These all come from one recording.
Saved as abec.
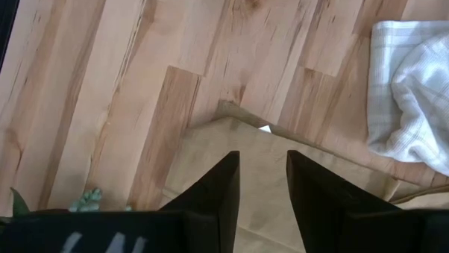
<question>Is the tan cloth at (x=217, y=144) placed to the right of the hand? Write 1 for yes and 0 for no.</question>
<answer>0</answer>
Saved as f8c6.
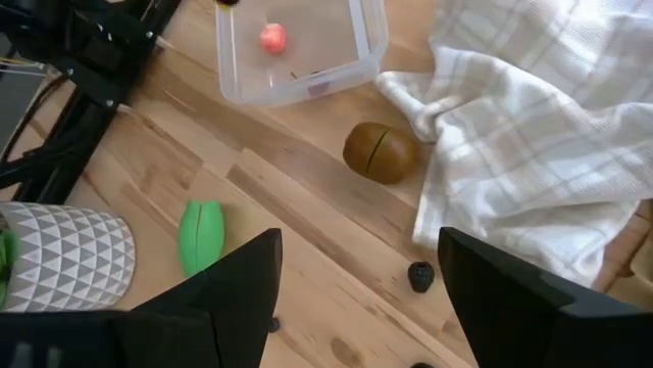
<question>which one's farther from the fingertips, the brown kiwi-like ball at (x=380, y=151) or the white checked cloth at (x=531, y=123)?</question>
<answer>The white checked cloth</answer>
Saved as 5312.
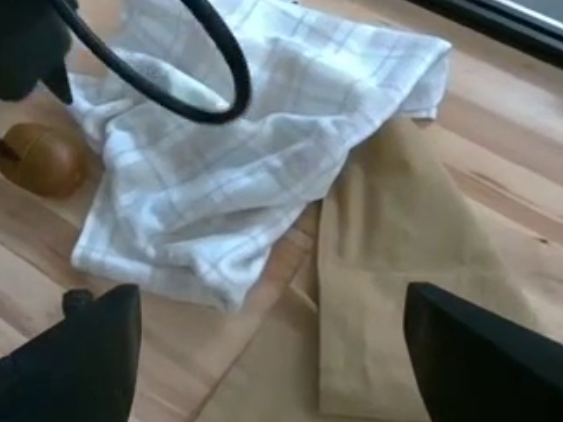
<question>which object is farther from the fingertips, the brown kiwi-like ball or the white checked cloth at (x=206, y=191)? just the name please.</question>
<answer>The brown kiwi-like ball</answer>
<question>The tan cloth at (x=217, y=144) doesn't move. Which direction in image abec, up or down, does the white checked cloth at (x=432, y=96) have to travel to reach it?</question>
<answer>Down</answer>
